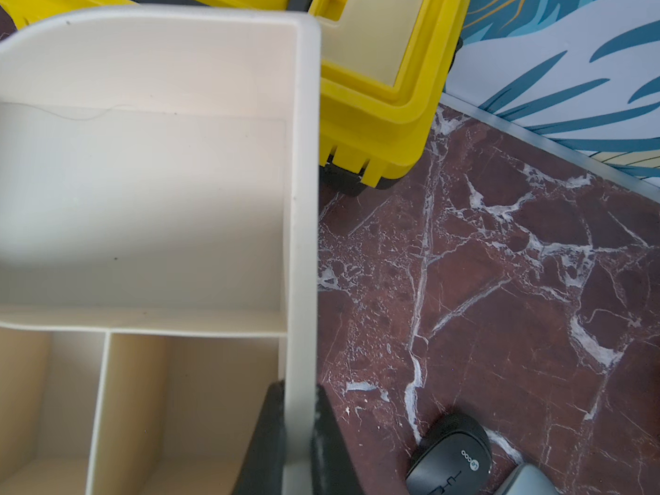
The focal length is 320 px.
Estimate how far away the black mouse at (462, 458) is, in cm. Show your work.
Actual size ≈ 7.7 cm
Edges: (411, 458), (491, 458)
Size in the image = 491 − 411 = 80 px
Depth = focal length × actual size / size in the image = 320 × 7.7 / 80 = 30.8 cm
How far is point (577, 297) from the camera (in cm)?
37.8
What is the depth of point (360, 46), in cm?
22.5
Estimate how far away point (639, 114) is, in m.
0.35
